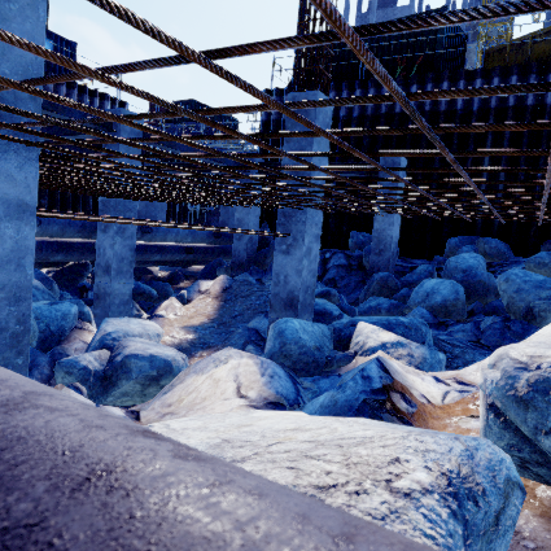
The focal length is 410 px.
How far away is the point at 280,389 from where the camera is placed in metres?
3.44

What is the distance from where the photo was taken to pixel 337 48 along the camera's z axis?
1633 centimetres

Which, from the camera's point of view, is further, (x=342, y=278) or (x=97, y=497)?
(x=342, y=278)

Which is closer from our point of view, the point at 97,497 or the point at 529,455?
the point at 97,497

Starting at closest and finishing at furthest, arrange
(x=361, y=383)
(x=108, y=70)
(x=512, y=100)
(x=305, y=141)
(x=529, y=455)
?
1. (x=108, y=70)
2. (x=529, y=455)
3. (x=361, y=383)
4. (x=305, y=141)
5. (x=512, y=100)

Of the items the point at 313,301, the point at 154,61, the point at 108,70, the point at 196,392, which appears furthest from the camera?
the point at 313,301

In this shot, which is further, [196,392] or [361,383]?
[196,392]

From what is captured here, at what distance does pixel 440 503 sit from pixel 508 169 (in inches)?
86.1

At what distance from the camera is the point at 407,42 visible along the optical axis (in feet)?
47.1

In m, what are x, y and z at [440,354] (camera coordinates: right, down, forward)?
(2.15, 1.02, 5.19)

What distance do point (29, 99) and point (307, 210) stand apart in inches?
179

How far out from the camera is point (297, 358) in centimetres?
504

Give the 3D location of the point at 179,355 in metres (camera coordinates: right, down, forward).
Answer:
(-1.25, 1.07, 5.80)

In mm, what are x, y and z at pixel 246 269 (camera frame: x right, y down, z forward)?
(-873, -243, 14301)

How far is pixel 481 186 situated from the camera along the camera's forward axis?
12136 mm

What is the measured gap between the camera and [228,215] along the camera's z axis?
20905mm

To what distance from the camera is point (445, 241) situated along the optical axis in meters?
12.8

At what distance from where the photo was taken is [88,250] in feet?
40.6

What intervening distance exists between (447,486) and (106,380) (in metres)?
5.40

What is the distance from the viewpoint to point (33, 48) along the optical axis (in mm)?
1255

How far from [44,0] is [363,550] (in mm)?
4213

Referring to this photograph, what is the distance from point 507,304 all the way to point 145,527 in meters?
8.06

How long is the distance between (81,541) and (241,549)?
0.54ft
